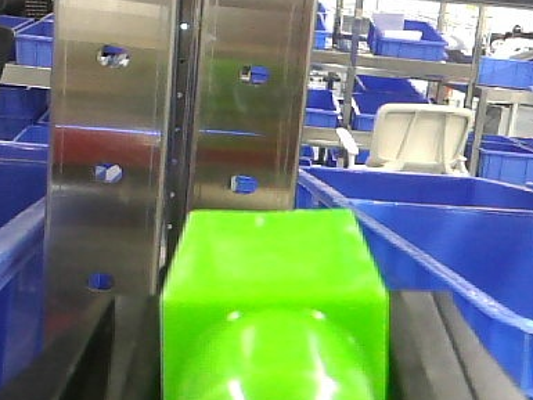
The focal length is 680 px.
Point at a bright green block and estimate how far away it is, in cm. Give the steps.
Location: (274, 298)
Endpoints: (164, 359), (385, 358)
Size in pixels = √((385 - 164)² + (359 - 358)²) = 221 px
Real size ≈ 3.0 cm
Distance from the camera = focal length · real size / size in pixels = 680 · 3.0 / 221 = 9.2 cm
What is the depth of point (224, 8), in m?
0.282
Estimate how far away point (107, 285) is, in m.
0.292
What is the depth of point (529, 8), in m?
1.057
